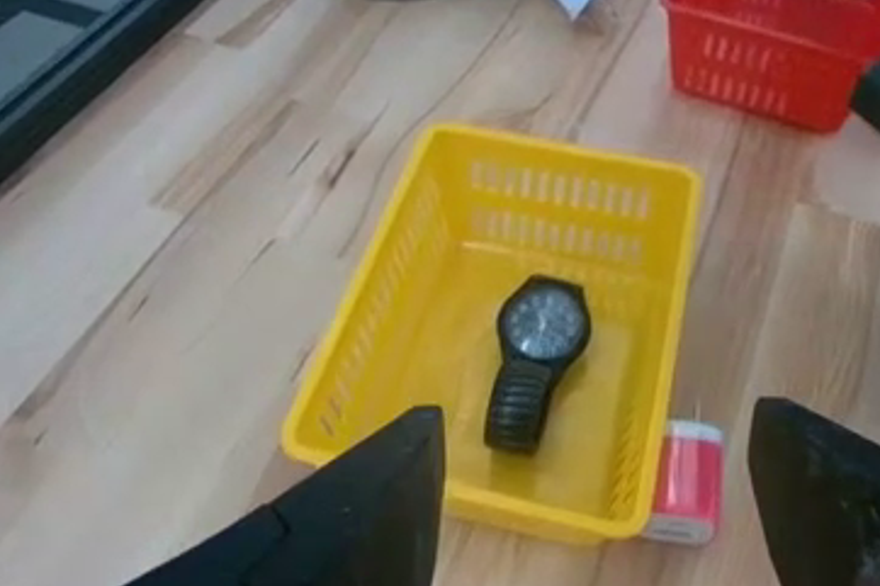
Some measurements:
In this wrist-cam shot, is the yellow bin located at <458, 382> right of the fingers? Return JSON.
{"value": false}
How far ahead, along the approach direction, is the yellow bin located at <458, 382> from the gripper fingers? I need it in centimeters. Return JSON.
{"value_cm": 18.8}
